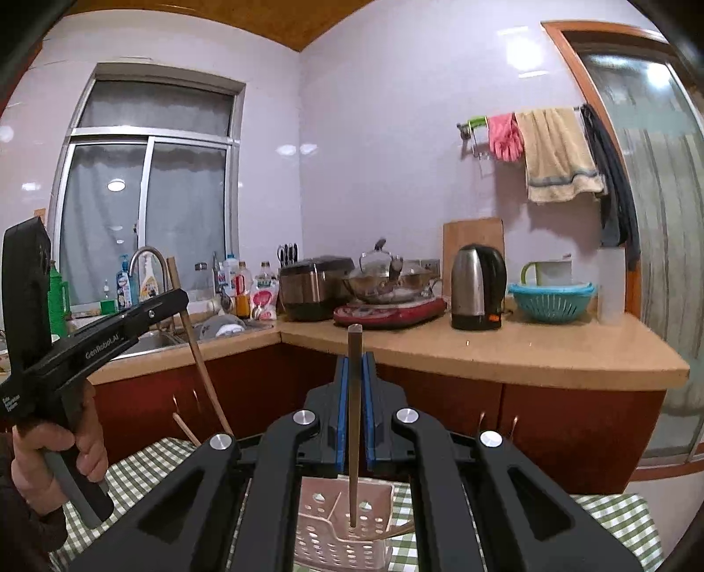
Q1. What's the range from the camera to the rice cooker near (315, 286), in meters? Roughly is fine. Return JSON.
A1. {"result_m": 0.99}

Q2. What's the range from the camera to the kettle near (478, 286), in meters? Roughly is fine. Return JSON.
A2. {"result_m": 0.65}

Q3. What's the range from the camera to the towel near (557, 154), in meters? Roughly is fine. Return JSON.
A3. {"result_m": 0.62}

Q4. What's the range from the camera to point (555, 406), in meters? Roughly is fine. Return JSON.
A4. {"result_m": 0.37}

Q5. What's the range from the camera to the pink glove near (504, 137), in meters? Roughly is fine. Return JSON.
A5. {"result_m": 0.71}

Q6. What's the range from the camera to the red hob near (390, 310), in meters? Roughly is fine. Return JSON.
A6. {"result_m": 0.79}

